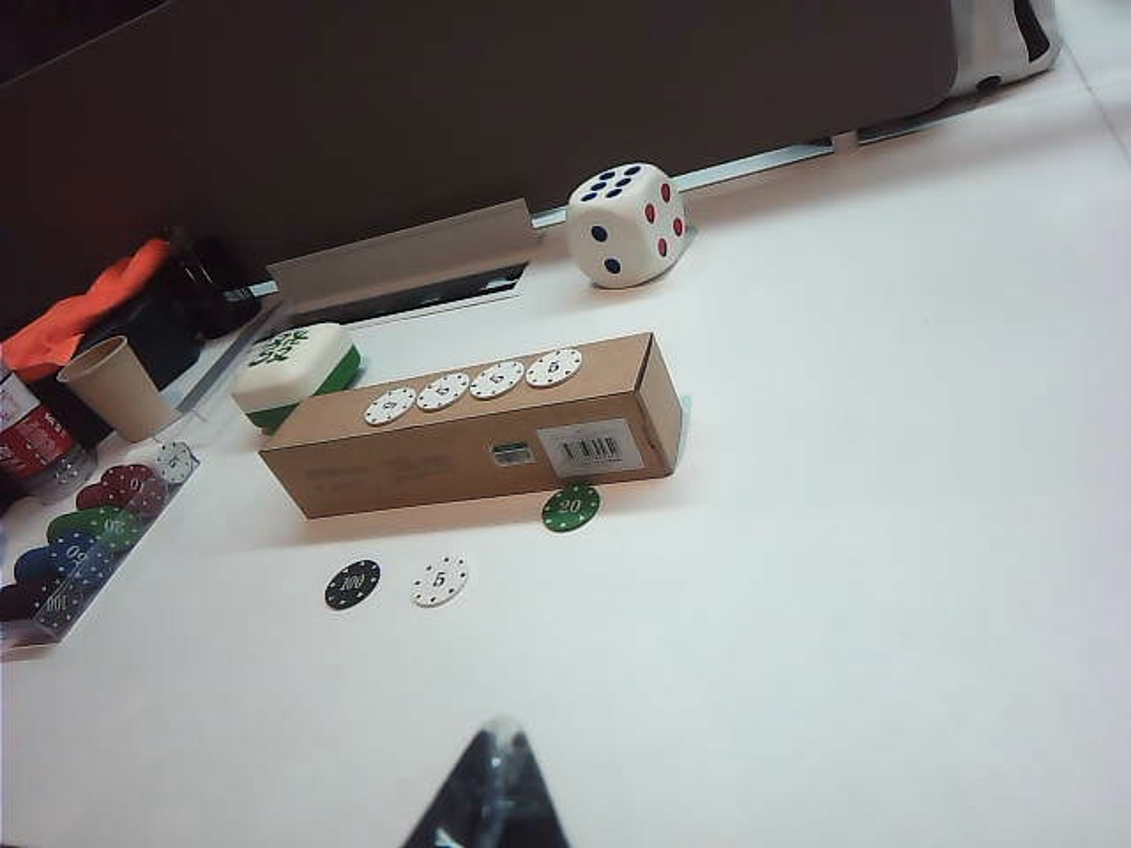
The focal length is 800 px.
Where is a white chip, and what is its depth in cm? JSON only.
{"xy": [394, 401], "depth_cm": 55.8}
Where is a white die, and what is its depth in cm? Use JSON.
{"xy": [626, 221], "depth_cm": 67.2}
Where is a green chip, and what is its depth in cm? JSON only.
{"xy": [575, 504], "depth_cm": 50.7}
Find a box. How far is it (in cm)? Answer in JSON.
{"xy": [603, 424], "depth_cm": 48.3}
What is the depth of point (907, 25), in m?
0.68
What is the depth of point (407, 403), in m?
0.55
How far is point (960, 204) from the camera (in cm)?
61.9
